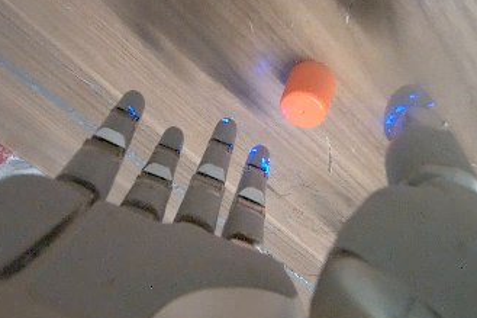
How far should the jaws open to grab the orange cap near column 305, row 99?
0.9 in
